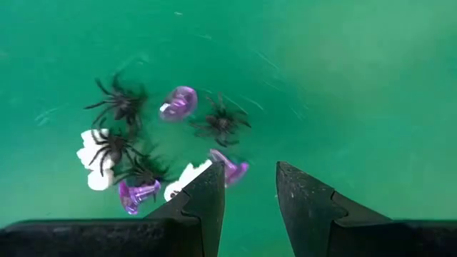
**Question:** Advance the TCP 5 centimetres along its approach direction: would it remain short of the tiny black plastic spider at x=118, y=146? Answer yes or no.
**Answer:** No

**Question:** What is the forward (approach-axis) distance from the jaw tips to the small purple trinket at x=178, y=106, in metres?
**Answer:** About 0.032 metres

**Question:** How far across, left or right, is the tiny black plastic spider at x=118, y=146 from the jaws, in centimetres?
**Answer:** Left: 7.4 centimetres

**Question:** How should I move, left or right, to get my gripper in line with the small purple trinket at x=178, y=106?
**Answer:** Left

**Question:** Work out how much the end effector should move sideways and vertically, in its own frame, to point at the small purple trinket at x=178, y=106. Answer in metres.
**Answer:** Left: 0.040 metres, up: 0.023 metres

